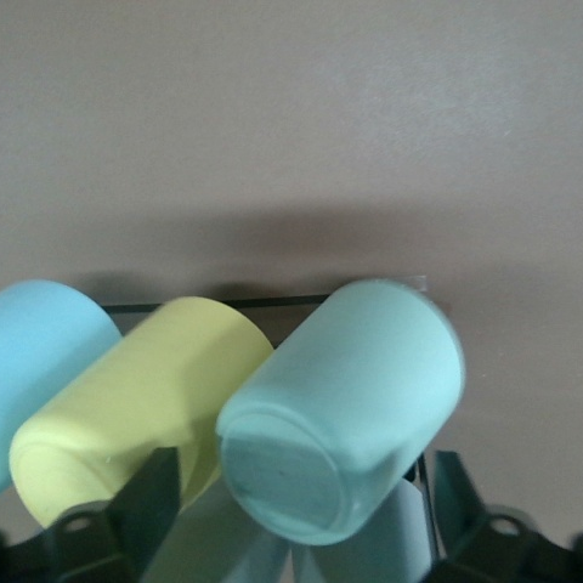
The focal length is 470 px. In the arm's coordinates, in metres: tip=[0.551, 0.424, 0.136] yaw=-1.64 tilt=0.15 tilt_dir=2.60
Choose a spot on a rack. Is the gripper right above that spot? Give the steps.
Rack: pixel (254, 301)
Going straight down, the gripper lands at: (310, 464)
Offset right in the image ≈ -0.052 m
Offset up in the image ≈ 0.020 m
Image right, in the arm's axes = (cos(yaw), sin(yaw)) = (cos(-1.64), sin(-1.64)) = (-0.069, -0.998)
Image up, in the arm's axes = (-sin(yaw), cos(yaw)) = (0.998, -0.069)
Move = offset right · image right + offset up · image up = -0.052 · (-0.069, -0.998) + 0.020 · (0.998, -0.069) = (0.024, 0.051) m
New position = tip + move = (0.551, 0.424) + (0.024, 0.051) = (0.575, 0.475) m
Distance to move = √(0.024² + 0.051²) = 0.056 m
Lined up (within 0.02 m)? 0.056 ≥ 0.02, so no
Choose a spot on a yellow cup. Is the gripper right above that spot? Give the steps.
Yellow cup: pixel (145, 389)
Going straight down, the gripper lands at: (310, 464)
Offset right in the image ≈ -0.059 m
Offset up in the image ≈ 0.024 m
Image right, in the arm's axes = (cos(yaw), sin(yaw)) = (cos(-1.64), sin(-1.64)) = (-0.069, -0.998)
Image up, in the arm's axes = (-sin(yaw), cos(yaw)) = (0.998, -0.069)
Move = offset right · image right + offset up · image up = -0.059 · (-0.069, -0.998) + 0.024 · (0.998, -0.069) = (0.028, 0.057) m
New position = tip + move = (0.551, 0.424) + (0.028, 0.057) = (0.579, 0.481) m
Distance to move = √(0.028² + 0.057²) = 0.064 m
Lined up (within 0.02 m)? 0.064 ≥ 0.02, so no
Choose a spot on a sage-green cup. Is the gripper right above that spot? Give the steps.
Sage-green cup: pixel (339, 408)
Going straight down, the gripper lands at: (310, 464)
Offset right in the image ≈ 0.012 m
Offset up in the image ≈ 0.031 m
Image right, in the arm's axes = (cos(yaw), sin(yaw)) = (cos(-1.64), sin(-1.64)) = (-0.069, -0.998)
Image up, in the arm's axes = (-sin(yaw), cos(yaw)) = (0.998, -0.069)
Move = offset right · image right + offset up · image up = 0.012 · (-0.069, -0.998) + 0.031 · (0.998, -0.069) = (0.030, -0.014) m
New position = tip + move = (0.551, 0.424) + (0.030, -0.014) = (0.581, 0.410) m
Distance to move = √(0.030² + (-0.014)²) = 0.033 m
Lined up (within 0.02 m)? 0.033 ≥ 0.02, so no
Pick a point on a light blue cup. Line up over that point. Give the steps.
Light blue cup: pixel (23, 363)
Going straight down, the gripper lands at: (310, 464)
Offset right in the image ≈ -0.113 m
Offset up in the image ≈ 0.028 m
Image right, in the arm's axes = (cos(yaw), sin(yaw)) = (cos(-1.64), sin(-1.64)) = (-0.069, -0.998)
Image up, in the arm's axes = (-sin(yaw), cos(yaw)) = (0.998, -0.069)
Move = offset right · image right + offset up · image up = -0.113 · (-0.069, -0.998) + 0.028 · (0.998, -0.069) = (0.036, 0.111) m
New position = tip + move = (0.551, 0.424) + (0.036, 0.111) = (0.587, 0.535) m
Distance to move = √(0.036² + 0.111²) = 0.117 m
Lined up before moving (within 0.02 m)? 0.117 ≥ 0.02, so no
